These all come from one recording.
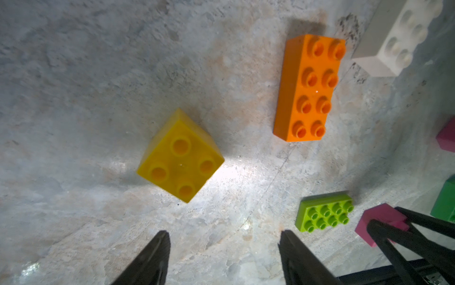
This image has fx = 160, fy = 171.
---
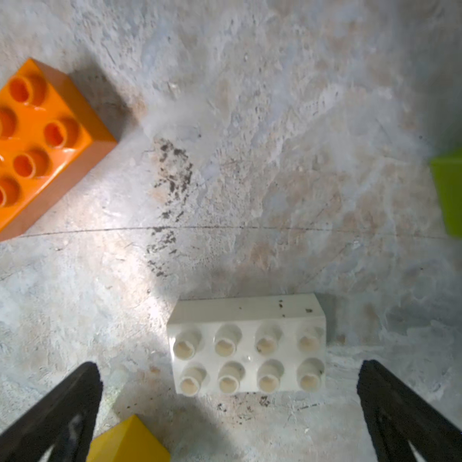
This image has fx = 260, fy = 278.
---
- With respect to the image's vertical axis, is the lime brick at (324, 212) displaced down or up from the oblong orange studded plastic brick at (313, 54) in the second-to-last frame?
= down
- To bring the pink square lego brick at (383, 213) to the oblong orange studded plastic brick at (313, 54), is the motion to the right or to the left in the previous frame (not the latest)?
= left
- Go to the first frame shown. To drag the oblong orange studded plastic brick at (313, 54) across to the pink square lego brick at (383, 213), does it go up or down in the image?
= down
